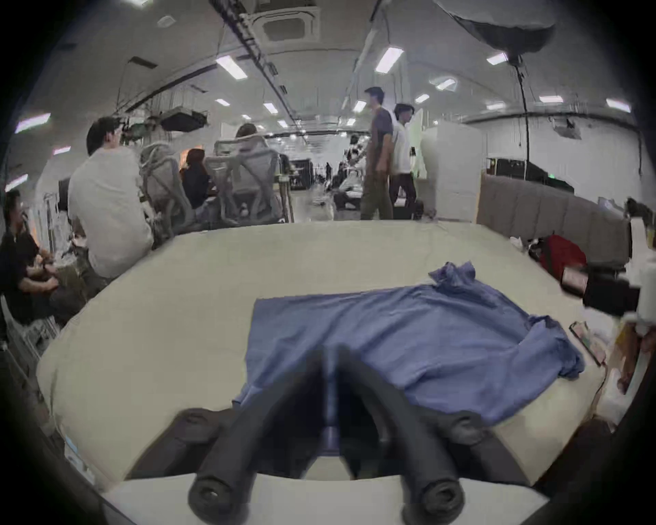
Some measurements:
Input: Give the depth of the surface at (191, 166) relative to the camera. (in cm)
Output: approximately 124.5 cm
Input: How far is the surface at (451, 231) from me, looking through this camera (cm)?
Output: approximately 86.5 cm
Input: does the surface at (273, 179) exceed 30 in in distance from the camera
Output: yes
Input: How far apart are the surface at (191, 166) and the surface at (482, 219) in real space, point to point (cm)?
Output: approximately 223.1 cm
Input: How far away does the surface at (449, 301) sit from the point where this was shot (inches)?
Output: approximately 14.4 in
